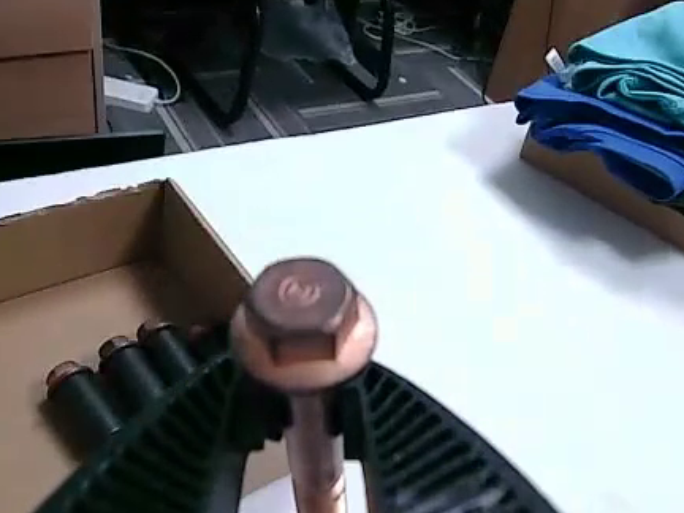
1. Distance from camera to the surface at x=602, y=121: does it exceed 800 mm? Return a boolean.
False
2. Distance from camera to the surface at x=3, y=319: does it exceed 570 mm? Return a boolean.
False
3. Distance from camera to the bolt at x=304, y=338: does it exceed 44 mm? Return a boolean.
True
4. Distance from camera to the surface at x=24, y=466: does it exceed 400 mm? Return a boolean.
False
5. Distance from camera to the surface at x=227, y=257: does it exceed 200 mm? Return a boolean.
True
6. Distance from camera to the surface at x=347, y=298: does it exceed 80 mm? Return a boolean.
True
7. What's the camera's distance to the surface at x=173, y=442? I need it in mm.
~101 mm.
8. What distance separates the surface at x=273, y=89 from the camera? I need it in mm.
~1630 mm.
